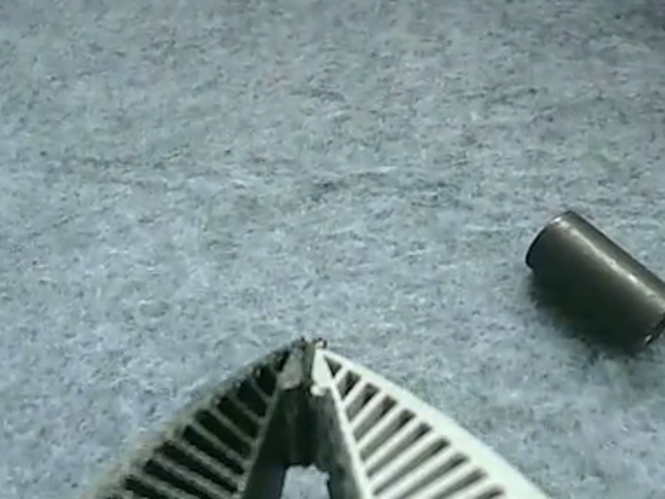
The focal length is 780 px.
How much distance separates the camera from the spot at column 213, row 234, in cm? Seen from the camera, the spot at column 213, row 234 lies at a depth of 22.1 cm.
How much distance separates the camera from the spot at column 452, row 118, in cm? Seen from the camera, the spot at column 452, row 118 lies at a depth of 22.7 cm.
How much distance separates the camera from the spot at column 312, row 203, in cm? Seen from the camera, the spot at column 312, row 203 lies at a depth of 22.1 cm.
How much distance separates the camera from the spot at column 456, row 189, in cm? Seen from the camera, the spot at column 456, row 189 lies at a depth of 21.6 cm.
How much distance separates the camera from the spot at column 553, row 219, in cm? Seen from the camera, the spot at column 553, row 219 lies at a depth of 20.6 cm.
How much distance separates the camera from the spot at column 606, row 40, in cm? Seen from the camera, the spot at column 606, row 40 lies at a depth of 23.2 cm.
